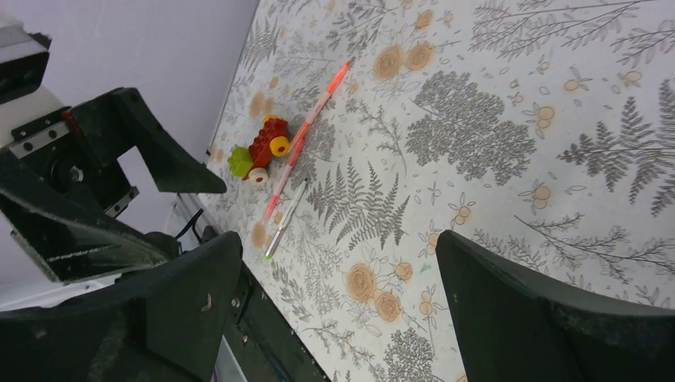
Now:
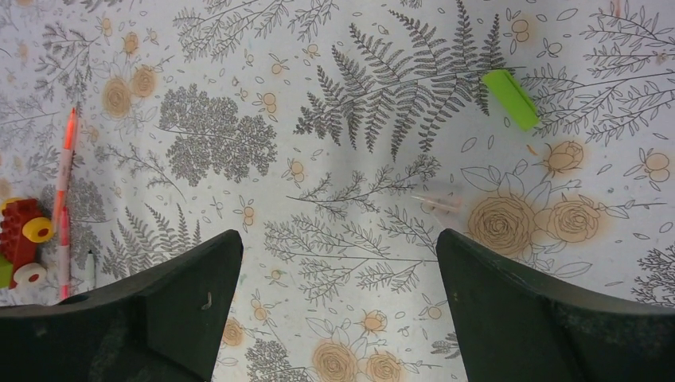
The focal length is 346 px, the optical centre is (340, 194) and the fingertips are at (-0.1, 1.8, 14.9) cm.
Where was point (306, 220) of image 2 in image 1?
[525, 249]
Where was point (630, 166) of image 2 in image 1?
out of view
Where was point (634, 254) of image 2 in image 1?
out of view
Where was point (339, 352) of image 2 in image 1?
out of view
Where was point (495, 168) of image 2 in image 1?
out of view
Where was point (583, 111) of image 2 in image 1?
out of view
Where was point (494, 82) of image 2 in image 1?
out of view
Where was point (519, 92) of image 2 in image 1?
out of view
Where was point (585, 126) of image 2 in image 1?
out of view
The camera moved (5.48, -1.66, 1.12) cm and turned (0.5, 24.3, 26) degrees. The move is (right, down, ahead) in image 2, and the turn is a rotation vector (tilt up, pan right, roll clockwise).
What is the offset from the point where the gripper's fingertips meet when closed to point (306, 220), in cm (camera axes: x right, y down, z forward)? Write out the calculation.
Same point in image 1: (525, 249)
Lens distortion: small
Corrected for the turn = (525, 249) rotated by (-0.5, -24.3, -26) degrees = (373, 199)
Disparity in x = 373 - 306 = 67 px
Pixels from centre = 373 - 340 = 33 px
Depth = (focal length · move right - pixels from centre · move ahead) / disparity = (346 · 5.48 - 33 · 1.12) / 67 = (1896.08 - 36.96) / 67 = 1859.12 / 67 = 27.7 cm
Right of the camera = (x - centre x) · depth / focal length = (306 - 340) · 27.7 / 346 = -2.7 cm
Down from the camera = (y - centre y) · depth / focal length = (220 - 194) · 27.7 / 346 = 2.1 cm
Offset = (right, down, depth) - fingertips = (-2.7, 2.1, 27.7) - (-0.1, 1.8, 14.9) = (-2.6, 0.3, 12.8) cm
Is that point where the fingertips would close? no
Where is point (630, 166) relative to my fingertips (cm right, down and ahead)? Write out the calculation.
Same point in image 1: out of view, so can't triangulate
Estimated depth ≈ 19.5 cm
Right of the camera ≈ 16.6 cm
Down from the camera ≈ -1.6 cm
Offset = (right, down, depth) - fingertips = (16.6, -1.6, 19.5) - (-0.1, 1.8, 14.9) = (16.7, -3.4, 4.6) cm
Is that point where the fingertips would close? no
